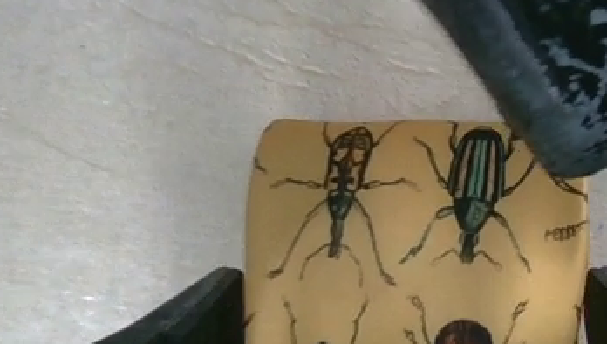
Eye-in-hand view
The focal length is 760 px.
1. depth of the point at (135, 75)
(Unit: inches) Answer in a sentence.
Measured from the camera, the point at (135, 75) is 6.5 inches away.
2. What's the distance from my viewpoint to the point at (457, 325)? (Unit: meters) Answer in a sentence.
The camera sees the point at (457, 325) at a depth of 0.108 meters.
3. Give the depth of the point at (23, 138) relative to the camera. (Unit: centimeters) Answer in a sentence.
The range from the camera to the point at (23, 138) is 16.7 centimeters.
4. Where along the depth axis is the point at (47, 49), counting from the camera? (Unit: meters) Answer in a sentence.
From where the picture was taken, the point at (47, 49) is about 0.166 meters away.
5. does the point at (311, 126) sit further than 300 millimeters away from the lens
no
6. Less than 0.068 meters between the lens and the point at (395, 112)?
no
